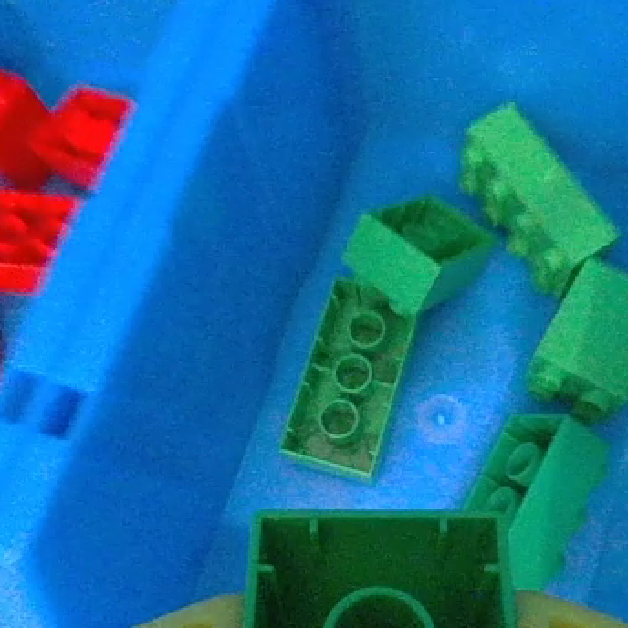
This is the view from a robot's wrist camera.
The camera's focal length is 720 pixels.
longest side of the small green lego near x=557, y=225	6 cm
